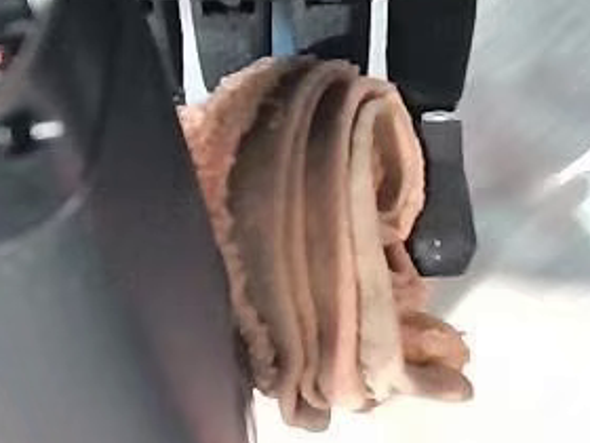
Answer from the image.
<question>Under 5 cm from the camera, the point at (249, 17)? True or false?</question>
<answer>false</answer>
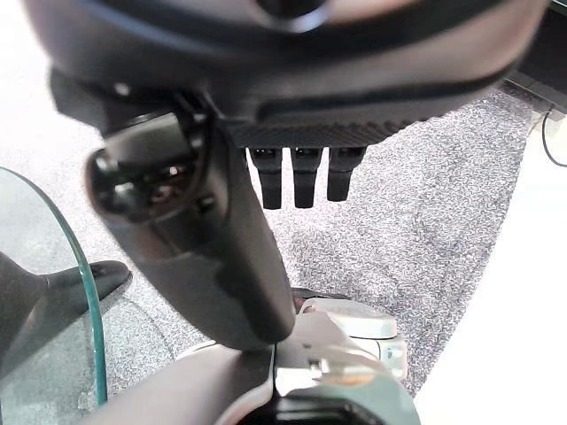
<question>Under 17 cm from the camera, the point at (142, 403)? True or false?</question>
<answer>true</answer>
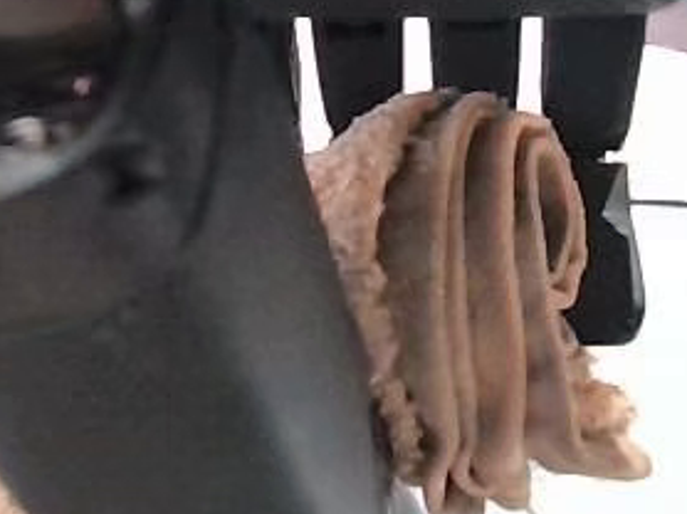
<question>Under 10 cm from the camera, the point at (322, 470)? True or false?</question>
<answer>true</answer>
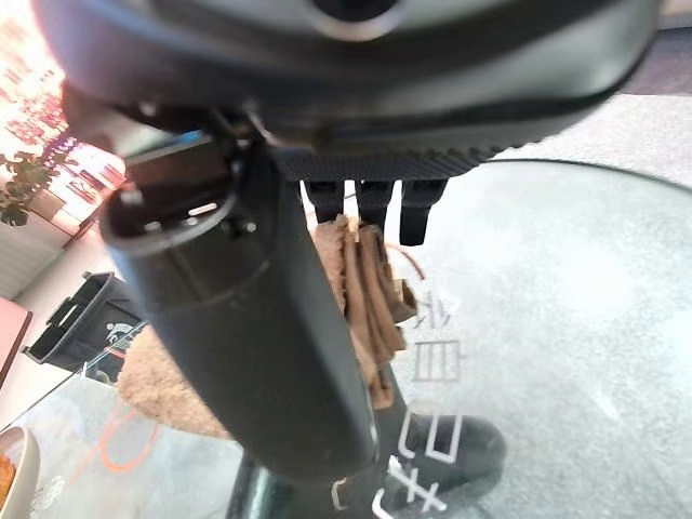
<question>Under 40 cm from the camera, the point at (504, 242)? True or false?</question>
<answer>true</answer>
